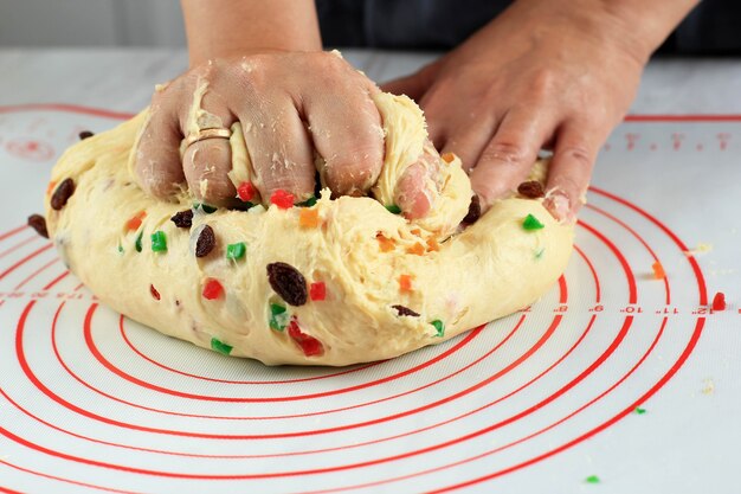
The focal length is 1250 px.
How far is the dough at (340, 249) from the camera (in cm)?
43.2
